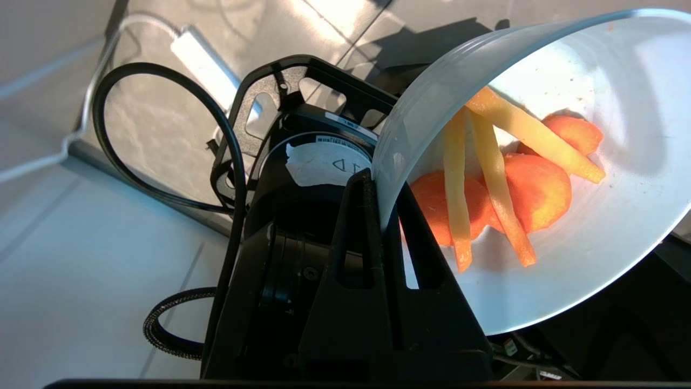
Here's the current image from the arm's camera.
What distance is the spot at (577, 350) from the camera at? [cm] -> 45.0 cm.
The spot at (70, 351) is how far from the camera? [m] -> 0.636 m.
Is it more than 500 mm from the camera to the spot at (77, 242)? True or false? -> True.
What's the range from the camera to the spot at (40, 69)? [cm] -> 48.8 cm.
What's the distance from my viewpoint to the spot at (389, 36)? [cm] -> 67.6 cm.
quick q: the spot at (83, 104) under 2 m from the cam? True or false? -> True.
